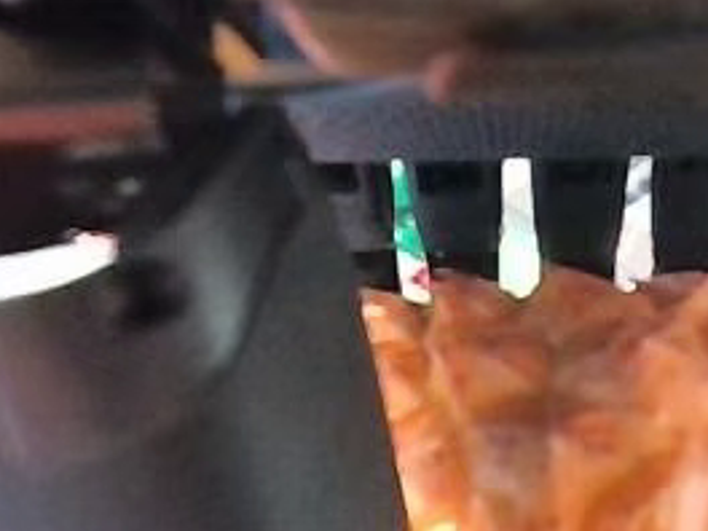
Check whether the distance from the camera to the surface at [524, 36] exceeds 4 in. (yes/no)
No
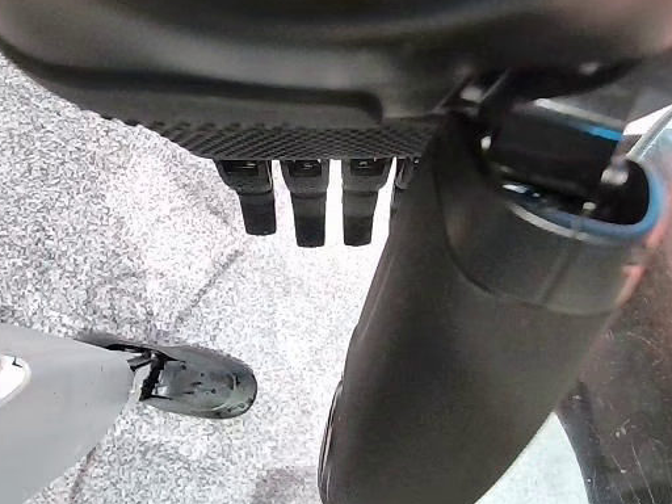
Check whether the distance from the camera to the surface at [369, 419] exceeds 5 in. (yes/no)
No
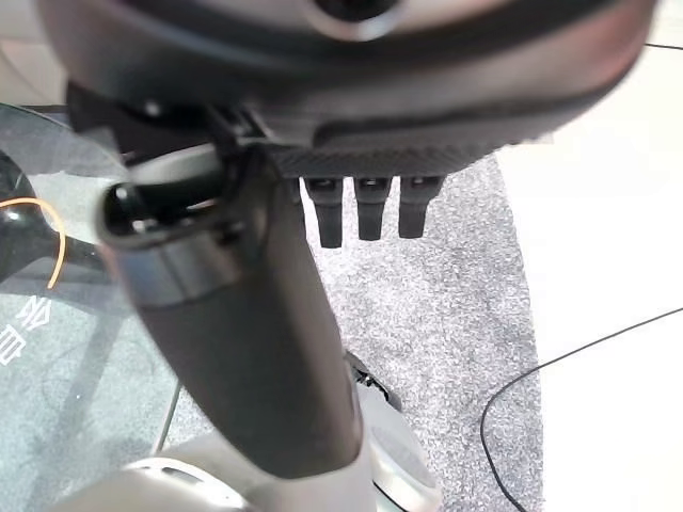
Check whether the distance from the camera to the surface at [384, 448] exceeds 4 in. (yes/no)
Yes
